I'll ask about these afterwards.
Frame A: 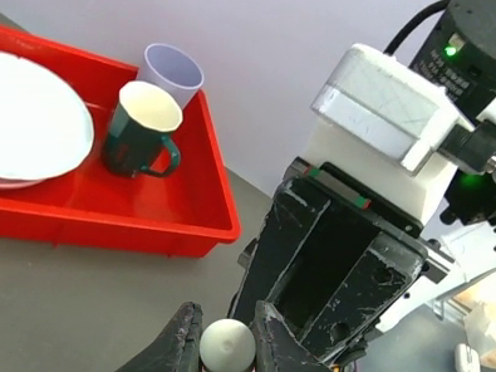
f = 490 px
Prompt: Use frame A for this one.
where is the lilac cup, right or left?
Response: left

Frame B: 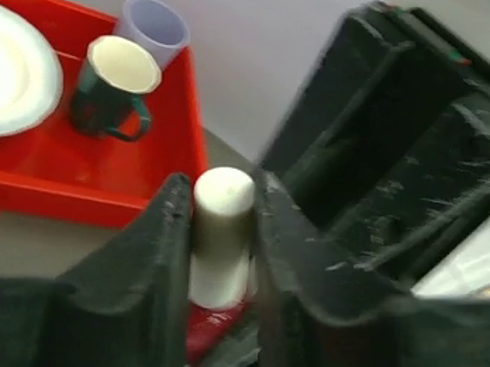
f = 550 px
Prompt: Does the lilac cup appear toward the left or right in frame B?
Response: left

